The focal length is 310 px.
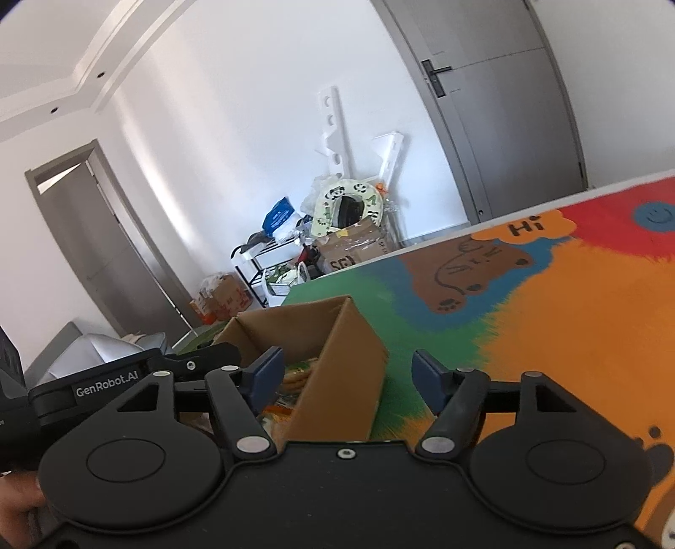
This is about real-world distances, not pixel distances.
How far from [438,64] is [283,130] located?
1008mm

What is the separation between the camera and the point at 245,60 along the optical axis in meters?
1.549

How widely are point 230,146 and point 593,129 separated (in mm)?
2215

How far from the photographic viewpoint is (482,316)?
31.4cm

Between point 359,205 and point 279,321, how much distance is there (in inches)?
56.75

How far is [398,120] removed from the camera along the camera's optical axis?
1.611 m

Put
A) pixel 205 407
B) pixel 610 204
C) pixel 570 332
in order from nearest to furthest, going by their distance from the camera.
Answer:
pixel 205 407 → pixel 570 332 → pixel 610 204

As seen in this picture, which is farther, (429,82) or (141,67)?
(141,67)

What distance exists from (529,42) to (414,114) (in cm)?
85.7

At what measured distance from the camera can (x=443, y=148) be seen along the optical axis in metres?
1.643

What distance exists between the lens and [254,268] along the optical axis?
7.664 feet

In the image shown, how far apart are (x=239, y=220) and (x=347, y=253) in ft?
3.173

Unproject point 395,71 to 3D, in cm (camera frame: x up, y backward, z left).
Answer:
(113.9, -145.7, -26.9)

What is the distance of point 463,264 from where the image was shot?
0.411 m

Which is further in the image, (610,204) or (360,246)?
(360,246)

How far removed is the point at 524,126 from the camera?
144.7 cm

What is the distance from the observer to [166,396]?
70 mm

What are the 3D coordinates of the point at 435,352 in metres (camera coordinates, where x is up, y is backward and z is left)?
(-0.075, -0.307, -0.090)

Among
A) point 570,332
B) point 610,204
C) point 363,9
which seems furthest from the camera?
point 363,9

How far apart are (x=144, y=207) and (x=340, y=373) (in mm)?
2737

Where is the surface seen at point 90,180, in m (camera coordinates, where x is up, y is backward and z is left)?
(0.851, -1.955, 2.221)

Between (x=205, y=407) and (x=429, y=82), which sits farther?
(x=429, y=82)

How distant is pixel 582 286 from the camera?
10.51 inches
